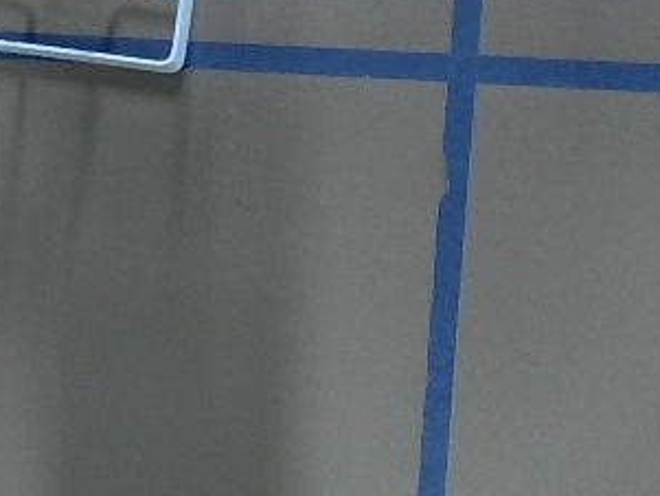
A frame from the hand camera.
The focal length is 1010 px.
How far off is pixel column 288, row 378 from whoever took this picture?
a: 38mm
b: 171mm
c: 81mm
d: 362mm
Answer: d
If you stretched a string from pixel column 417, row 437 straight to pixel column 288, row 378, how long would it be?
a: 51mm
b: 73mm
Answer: a
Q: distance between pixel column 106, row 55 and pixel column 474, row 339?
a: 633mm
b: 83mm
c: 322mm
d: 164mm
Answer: d
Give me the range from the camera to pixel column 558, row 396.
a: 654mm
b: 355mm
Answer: b
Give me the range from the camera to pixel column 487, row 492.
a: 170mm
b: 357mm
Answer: b
